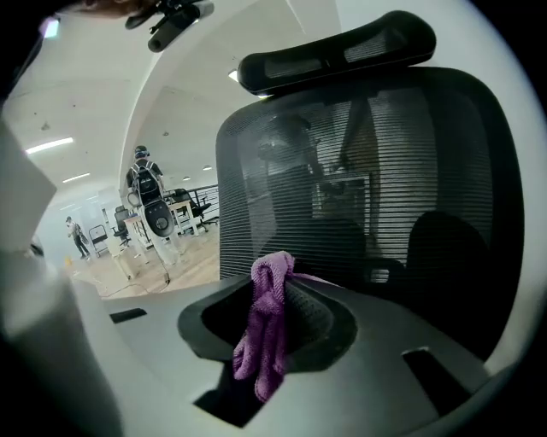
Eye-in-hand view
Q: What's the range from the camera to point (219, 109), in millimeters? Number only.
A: 3264
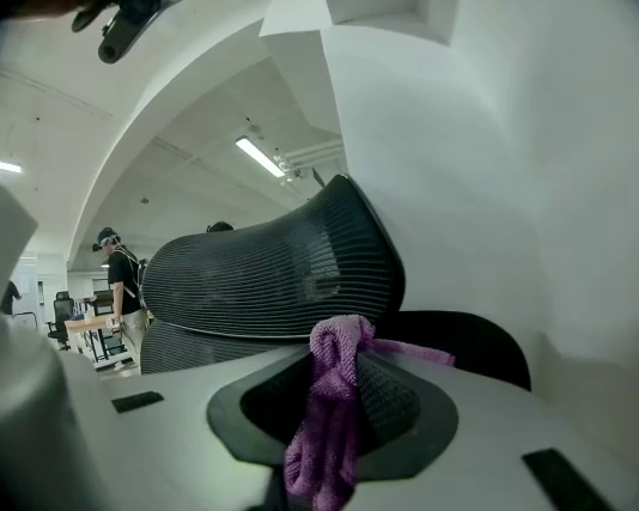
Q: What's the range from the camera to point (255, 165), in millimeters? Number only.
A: 3721
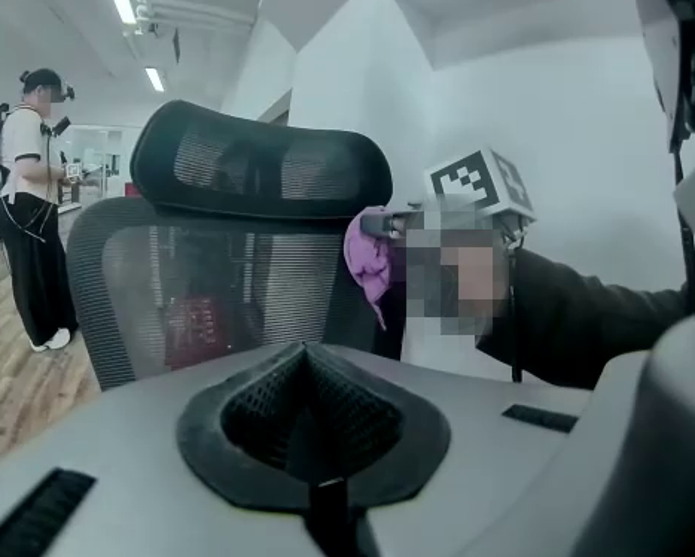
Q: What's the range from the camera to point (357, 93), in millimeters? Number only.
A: 383
